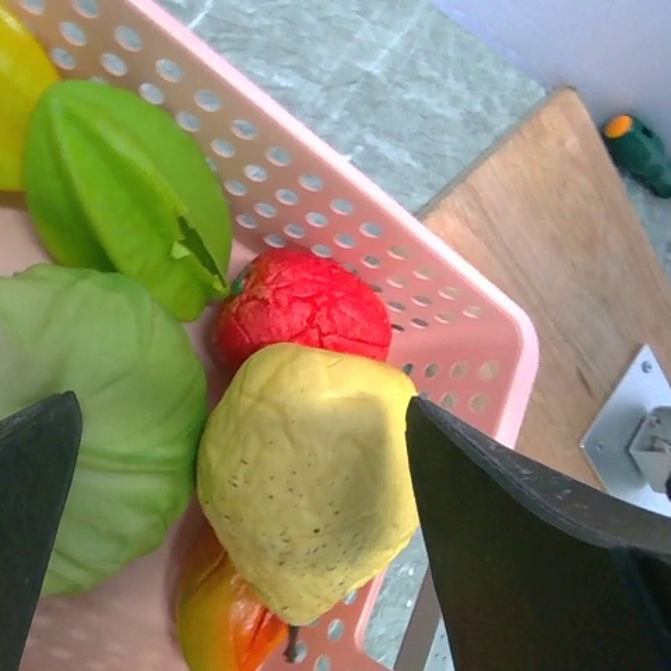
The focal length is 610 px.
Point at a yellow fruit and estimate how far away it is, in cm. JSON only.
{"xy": [305, 495], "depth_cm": 16.2}
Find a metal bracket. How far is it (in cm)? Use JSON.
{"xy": [643, 392], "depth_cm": 39.4}
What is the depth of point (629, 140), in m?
0.403
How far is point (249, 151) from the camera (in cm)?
20.9
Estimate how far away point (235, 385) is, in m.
0.180
